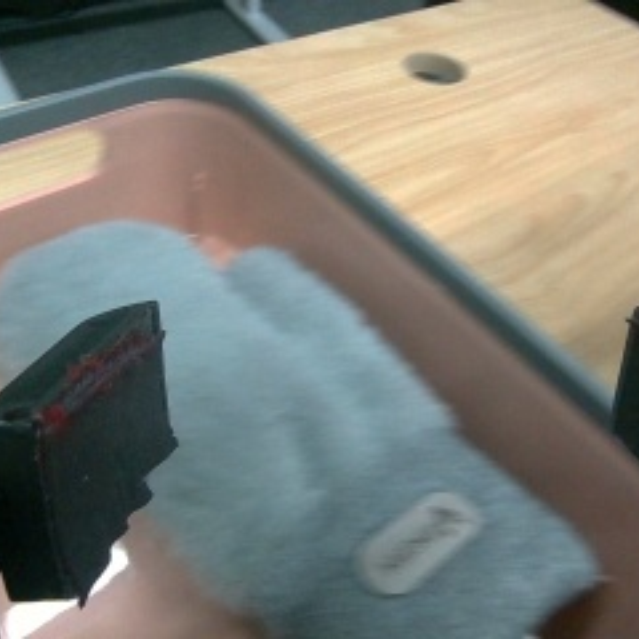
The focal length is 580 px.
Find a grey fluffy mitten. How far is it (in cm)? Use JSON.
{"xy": [307, 411], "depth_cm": 18.2}
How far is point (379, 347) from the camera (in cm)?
20.4
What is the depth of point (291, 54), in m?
0.445
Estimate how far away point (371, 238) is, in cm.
21.3
